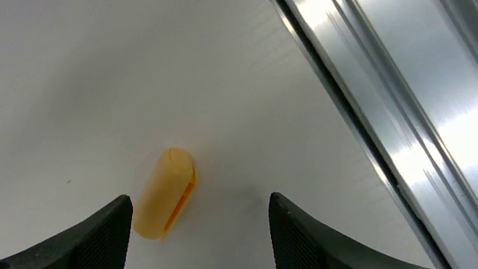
Input: Along its longest axis, how long is the yellow-orange pen cap seen at (172, 183) in inches?
Output: Roughly 1.8 inches
Input: How far back from the lens is the yellow-orange pen cap seen at (172, 183) in inches?
Output: Roughly 6.2 inches
Input: How wide is the yellow-orange pen cap seen at (172, 183) where the fingers would close on it in inches?
Output: Roughly 0.8 inches
